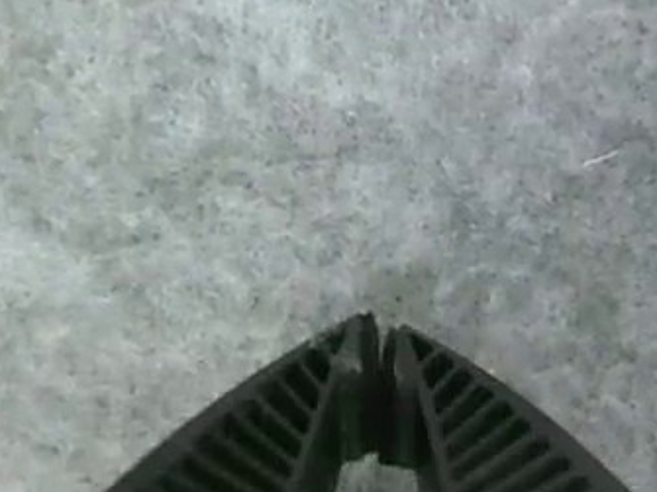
From the camera, how far is pixel 24,196? Roughly is fine. Use a full sentence.
The distance between the lens and pixel 24,196 is 147 mm.

How far into the scene is pixel 461,230, counting from the camera? Roughly is fine. Use a full sentence.
The depth of pixel 461,230 is 150 mm.

Identify whichever of pixel 455,291 and pixel 359,426 lies farther from the camera. Use a full sentence.
In this photo, of pixel 455,291 and pixel 359,426, the more distant one is pixel 455,291.

Tell me how far into the scene pixel 479,69 sits, measured from the camera. Roughly is fine. Use a full sentence.
The camera is separated from pixel 479,69 by 152 mm.

What is the distance between the camera and pixel 654,308? Roughly is fine. Use a full sentence.
Pixel 654,308 lies at roughly 150 mm from the camera.

distance from camera to pixel 159,408? Roughly is fine. Use a full sentence.
Pixel 159,408 has a depth from the camera of 146 mm.

If you measured straight from pixel 359,426 to pixel 159,408 with a ruler, what would you get? Roughly is fine. Use a full sentence.
Measured point to point, pixel 359,426 and pixel 159,408 are 41 mm apart.

